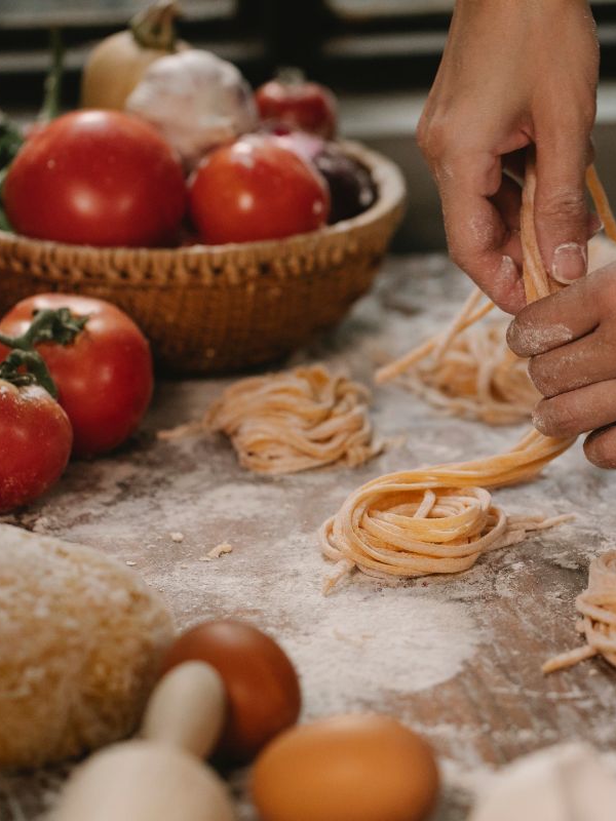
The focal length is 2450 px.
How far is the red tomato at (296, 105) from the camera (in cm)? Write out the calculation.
Edge pixels: (255, 104), (337, 104)
Real size ≈ 4.9 cm
Size in pixels = 337 − 255 = 82 px
Distance from the camera = focal length × real size / size in pixels = 2450 × 4.9 / 82 = 146.4 cm
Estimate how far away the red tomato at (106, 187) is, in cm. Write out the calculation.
Edge pixels: (3, 182), (186, 180)
Real size ≈ 9.7 cm
Size in pixels = √((186 − 3)² + (182 − 180)²) = 183 px
Distance from the camera = focal length × real size / size in pixels = 2450 × 9.7 / 183 = 129.9 cm
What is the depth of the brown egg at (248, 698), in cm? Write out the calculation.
Edge pixels: (200, 623), (272, 740)
Real size ≈ 5.7 cm
Size in pixels = √((272 − 200)² + (740 − 623)²) = 137 px
Distance from the camera = focal length × real size / size in pixels = 2450 × 5.7 / 137 = 101.9 cm
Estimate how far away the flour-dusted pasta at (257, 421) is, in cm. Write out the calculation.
Edge pixels: (158, 435), (369, 409)
Real size ≈ 11.0 cm
Size in pixels = √((369 − 158)² + (435 − 409)²) = 213 px
Distance from the camera = focal length × real size / size in pixels = 2450 × 11.0 / 213 = 126.5 cm
